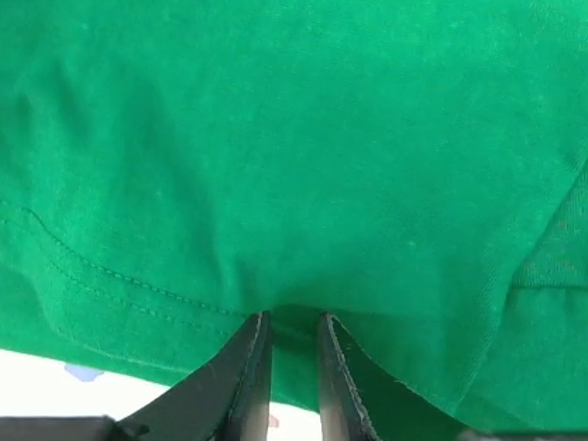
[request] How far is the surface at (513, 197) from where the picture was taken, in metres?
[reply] 0.128 metres.
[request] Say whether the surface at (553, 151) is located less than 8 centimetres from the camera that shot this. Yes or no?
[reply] No.
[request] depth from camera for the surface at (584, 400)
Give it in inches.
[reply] 5.1 inches.
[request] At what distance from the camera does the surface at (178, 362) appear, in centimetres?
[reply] 15.3 centimetres.
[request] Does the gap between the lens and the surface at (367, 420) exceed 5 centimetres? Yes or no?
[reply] Yes.
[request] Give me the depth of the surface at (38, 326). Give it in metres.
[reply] 0.178 metres.
